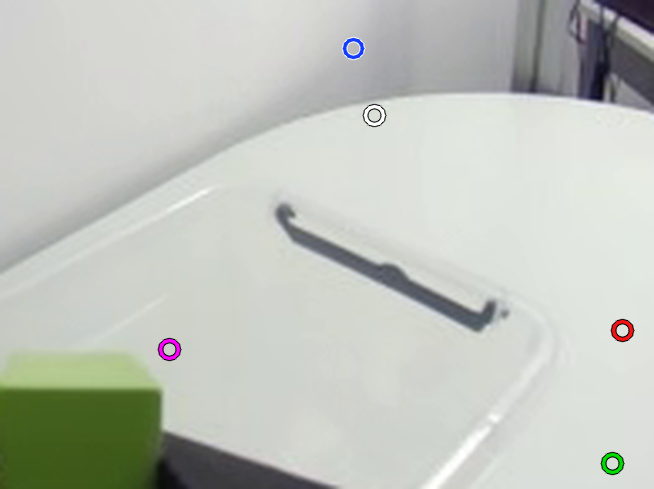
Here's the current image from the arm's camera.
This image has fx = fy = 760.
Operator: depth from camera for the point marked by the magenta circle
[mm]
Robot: 363mm.
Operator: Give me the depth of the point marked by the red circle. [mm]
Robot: 578mm.
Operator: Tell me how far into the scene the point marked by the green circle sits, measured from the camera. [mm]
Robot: 463mm.
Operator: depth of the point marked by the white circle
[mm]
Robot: 906mm.
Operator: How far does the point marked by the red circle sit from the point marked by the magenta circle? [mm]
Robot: 384mm.
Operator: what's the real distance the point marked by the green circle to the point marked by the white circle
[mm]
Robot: 545mm.
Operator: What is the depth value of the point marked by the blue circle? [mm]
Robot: 1004mm.
